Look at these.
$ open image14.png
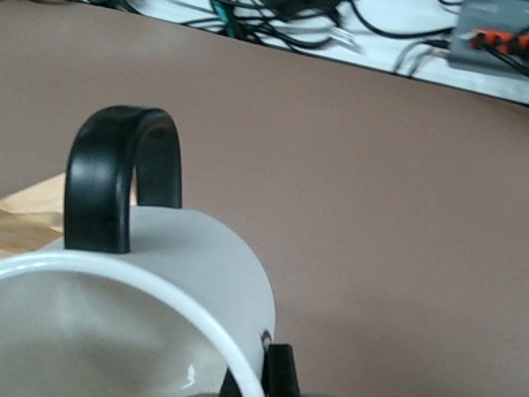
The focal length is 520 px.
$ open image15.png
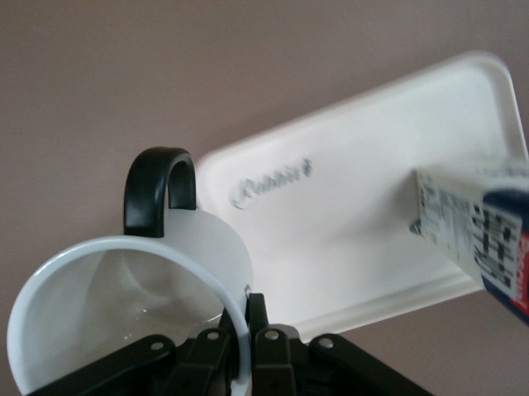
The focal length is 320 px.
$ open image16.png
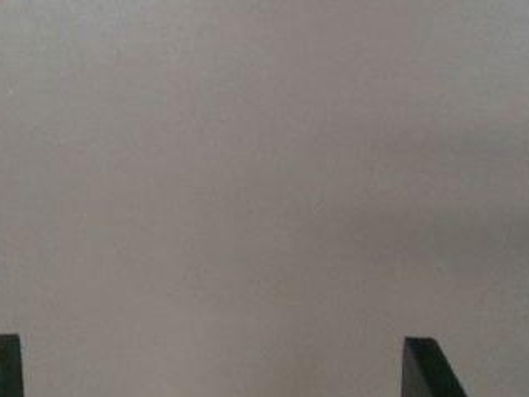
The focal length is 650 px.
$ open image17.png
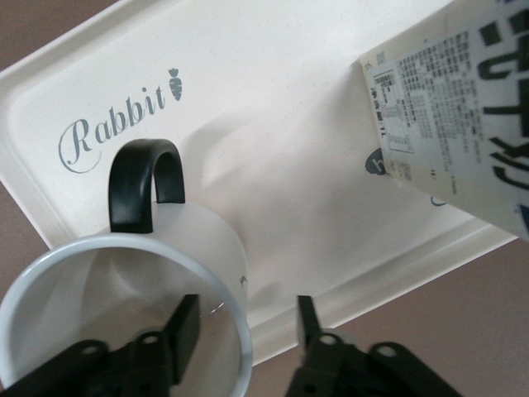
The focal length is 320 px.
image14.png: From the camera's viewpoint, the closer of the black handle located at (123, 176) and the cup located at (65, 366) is the black handle.
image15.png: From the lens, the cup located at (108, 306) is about 170 millimetres away.
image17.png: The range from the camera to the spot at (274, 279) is 207 millimetres.
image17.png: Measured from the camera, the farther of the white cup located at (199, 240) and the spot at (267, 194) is the spot at (267, 194).
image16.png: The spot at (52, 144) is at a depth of 628 millimetres.
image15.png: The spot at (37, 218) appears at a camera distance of 338 millimetres.
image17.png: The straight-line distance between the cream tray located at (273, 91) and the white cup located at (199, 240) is 98 millimetres.
